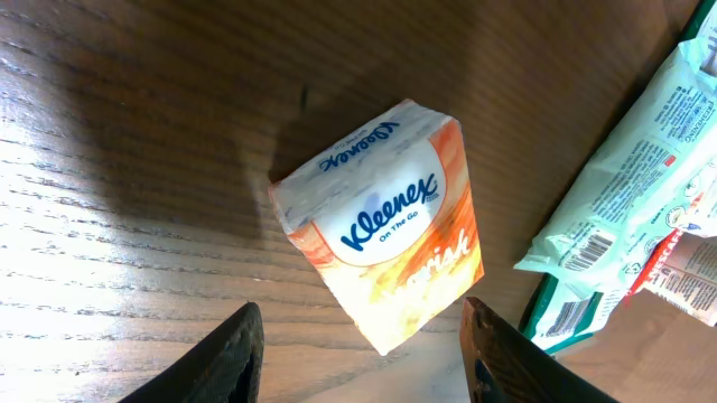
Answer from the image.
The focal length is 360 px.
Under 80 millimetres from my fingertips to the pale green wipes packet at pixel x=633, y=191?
no

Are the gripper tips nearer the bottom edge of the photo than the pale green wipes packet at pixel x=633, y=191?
yes

